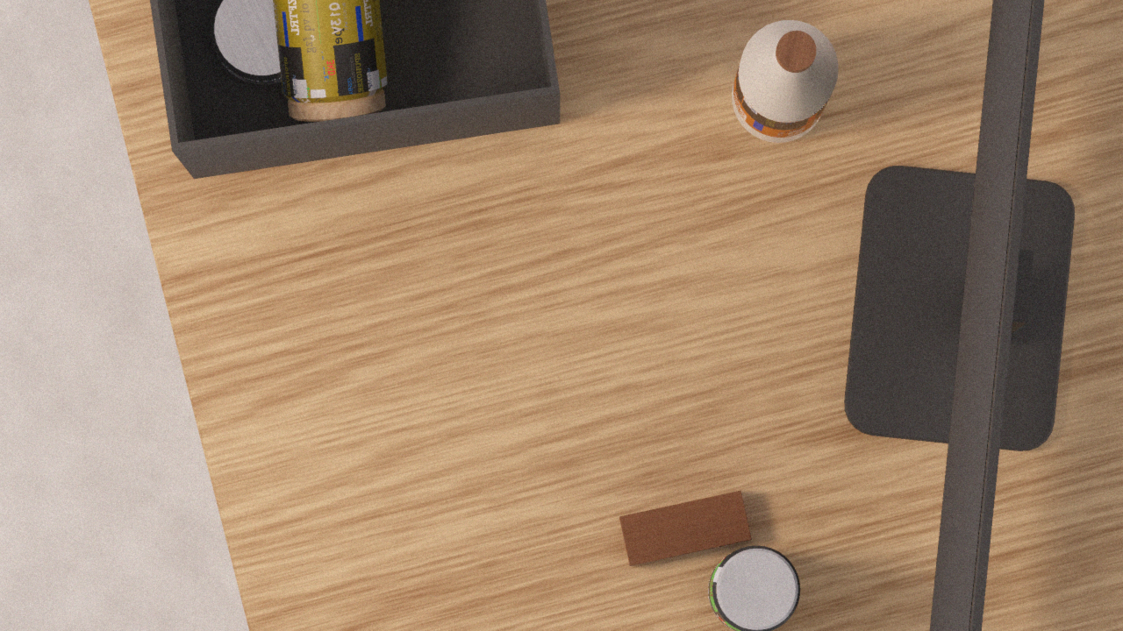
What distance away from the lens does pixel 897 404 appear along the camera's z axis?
385.9 centimetres

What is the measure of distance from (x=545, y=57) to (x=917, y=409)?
1.379 feet

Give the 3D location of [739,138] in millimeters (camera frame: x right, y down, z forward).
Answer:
(144, -143, 3884)

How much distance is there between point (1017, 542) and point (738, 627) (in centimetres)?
26.8

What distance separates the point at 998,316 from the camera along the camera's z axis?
3.428 meters

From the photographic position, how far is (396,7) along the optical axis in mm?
3888

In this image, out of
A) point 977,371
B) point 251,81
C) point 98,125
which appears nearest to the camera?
point 977,371

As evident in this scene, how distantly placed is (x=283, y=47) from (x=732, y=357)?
441 millimetres

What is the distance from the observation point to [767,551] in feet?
12.215

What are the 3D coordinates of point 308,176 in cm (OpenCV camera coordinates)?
(-20.5, -11.3, 388.2)

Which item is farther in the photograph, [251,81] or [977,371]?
[251,81]

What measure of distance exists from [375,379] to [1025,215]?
54.2cm

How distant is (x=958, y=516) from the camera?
360.1 cm

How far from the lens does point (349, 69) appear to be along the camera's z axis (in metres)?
3.779

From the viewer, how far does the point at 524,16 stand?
388.8 cm

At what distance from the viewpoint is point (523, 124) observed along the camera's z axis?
12.633 ft

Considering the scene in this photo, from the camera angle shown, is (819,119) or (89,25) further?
(89,25)
